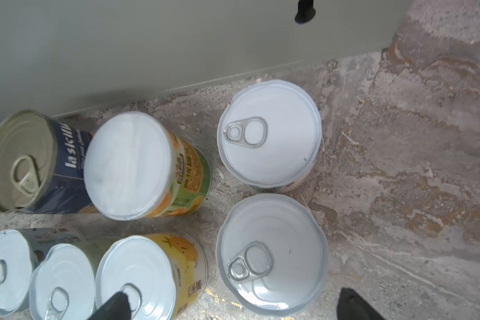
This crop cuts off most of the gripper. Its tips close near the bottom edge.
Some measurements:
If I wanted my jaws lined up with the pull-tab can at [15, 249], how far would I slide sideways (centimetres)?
20.4 to the left
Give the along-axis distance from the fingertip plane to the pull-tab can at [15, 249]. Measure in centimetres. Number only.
10.6
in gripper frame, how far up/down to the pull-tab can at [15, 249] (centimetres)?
7.3 down
